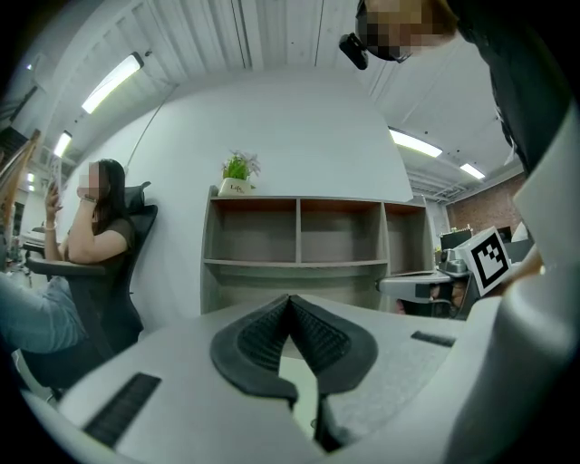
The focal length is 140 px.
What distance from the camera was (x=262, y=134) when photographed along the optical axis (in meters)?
0.65

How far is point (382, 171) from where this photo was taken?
620 mm

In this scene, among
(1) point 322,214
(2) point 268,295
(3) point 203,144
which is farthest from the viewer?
(3) point 203,144

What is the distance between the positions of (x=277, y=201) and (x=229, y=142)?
51.2 centimetres

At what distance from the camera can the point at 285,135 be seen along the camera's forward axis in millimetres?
649

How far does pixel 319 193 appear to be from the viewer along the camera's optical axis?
579mm

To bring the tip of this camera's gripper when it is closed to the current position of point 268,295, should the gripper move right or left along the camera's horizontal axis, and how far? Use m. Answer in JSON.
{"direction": "left", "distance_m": 0.088}

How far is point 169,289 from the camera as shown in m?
0.48

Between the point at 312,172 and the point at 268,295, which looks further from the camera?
the point at 312,172

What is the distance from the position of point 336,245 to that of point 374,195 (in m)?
0.32

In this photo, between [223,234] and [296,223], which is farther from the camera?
[223,234]

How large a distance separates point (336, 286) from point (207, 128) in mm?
1141

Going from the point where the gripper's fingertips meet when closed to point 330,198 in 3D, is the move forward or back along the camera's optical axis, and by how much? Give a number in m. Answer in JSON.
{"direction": "forward", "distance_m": 0.324}

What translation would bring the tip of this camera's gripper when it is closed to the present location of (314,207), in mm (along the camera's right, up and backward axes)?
(91, 140, -408)

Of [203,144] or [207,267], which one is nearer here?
[207,267]

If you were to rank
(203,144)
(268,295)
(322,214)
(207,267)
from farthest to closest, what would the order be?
(203,144), (322,214), (268,295), (207,267)

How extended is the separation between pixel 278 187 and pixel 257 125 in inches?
17.66

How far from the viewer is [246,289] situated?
19.59 inches

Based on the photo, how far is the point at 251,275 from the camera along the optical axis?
504 mm

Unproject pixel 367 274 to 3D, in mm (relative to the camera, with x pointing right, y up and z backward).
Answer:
(322, -181, -506)

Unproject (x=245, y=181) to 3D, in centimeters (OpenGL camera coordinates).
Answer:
(-16.5, 18.2, -48.0)

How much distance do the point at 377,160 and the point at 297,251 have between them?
686mm

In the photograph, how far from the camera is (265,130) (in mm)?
658

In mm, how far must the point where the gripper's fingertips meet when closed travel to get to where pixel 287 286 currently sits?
427

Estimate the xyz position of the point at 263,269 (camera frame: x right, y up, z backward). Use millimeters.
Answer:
(-100, -150, -505)

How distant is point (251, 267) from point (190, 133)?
937 mm

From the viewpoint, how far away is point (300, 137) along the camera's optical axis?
0.65 meters
